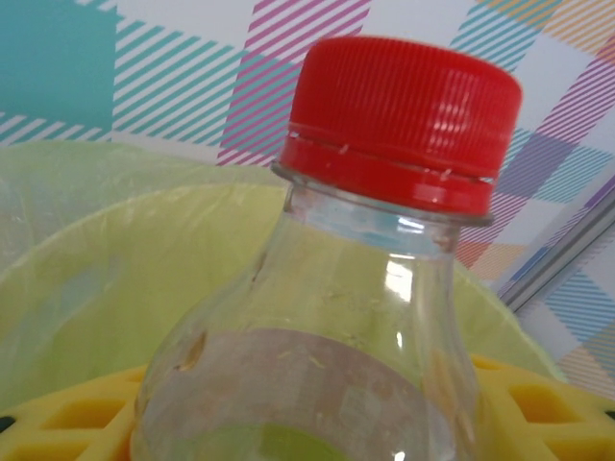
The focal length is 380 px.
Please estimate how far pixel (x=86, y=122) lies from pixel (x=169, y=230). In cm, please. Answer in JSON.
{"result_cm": 16.0}
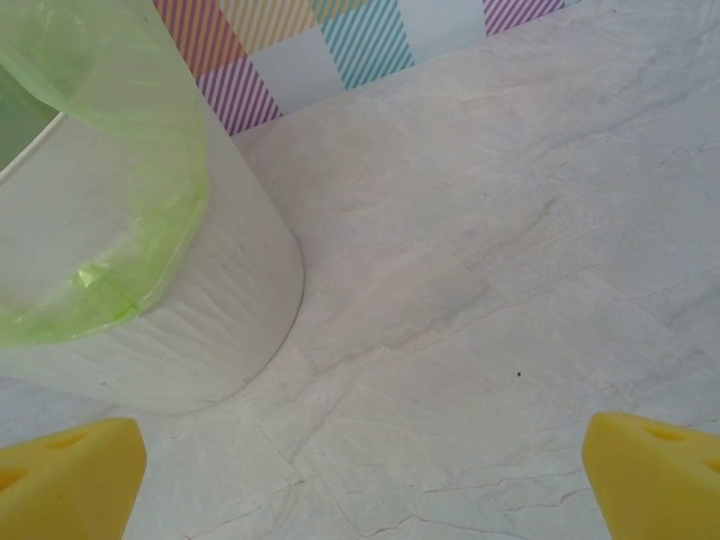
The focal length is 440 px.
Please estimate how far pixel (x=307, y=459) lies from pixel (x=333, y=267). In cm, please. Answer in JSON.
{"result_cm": 16.5}
